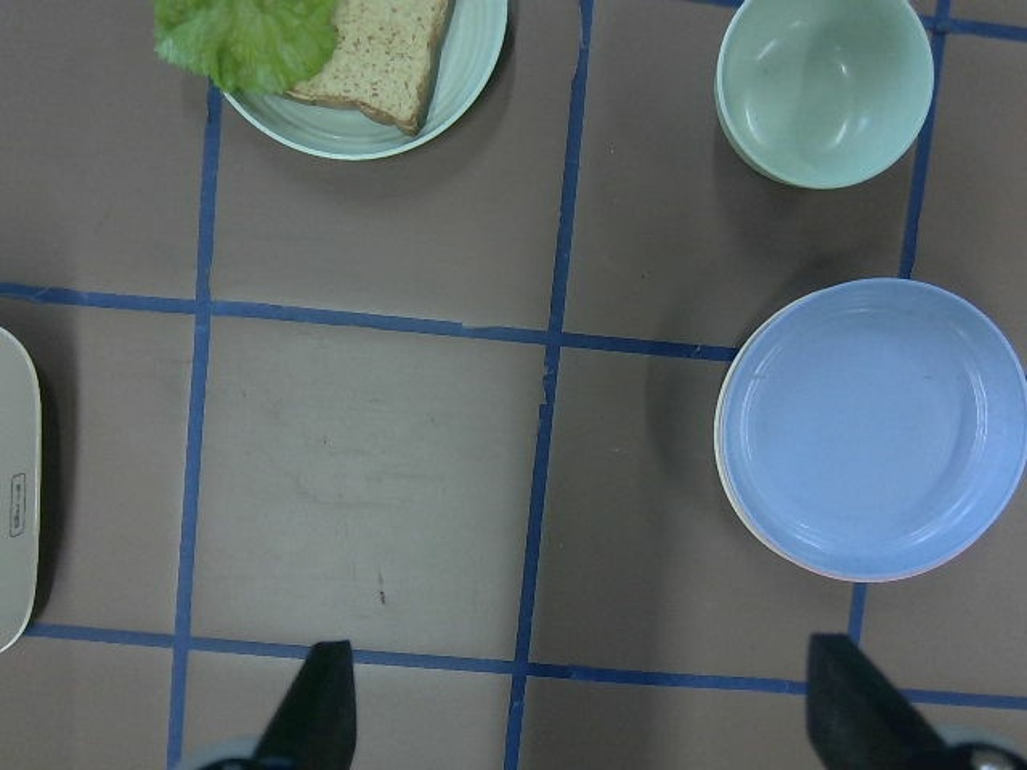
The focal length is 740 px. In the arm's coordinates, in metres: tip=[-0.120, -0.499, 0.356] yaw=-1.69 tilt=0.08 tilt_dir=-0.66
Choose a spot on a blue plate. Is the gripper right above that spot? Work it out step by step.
Blue plate: pixel (872, 425)
Spot straight below the gripper: (518, 448)
Gap right in the picture ≈ 0.248 m
Gap up in the picture ≈ 0.011 m
Picture right, in the arm's axes = (cos(yaw), sin(yaw)) = (cos(-1.69), sin(-1.69)) = (-0.119, -0.993)
Picture up, in the arm's axes = (-sin(yaw), cos(yaw)) = (0.993, -0.119)
Move = gap right × picture right + gap up × picture up = 0.248 × (-0.119, -0.993) + 0.011 × (0.993, -0.119) = (-0.019, -0.248) m
New position = tip + move = (-0.120, -0.499) + (-0.019, -0.248) = (-0.139, -0.747) m
Length of the move = √((-0.019)² + (-0.248)²) = 0.249 m
Lined up (within 0.02 m)? 0.249 ≥ 0.02, so no
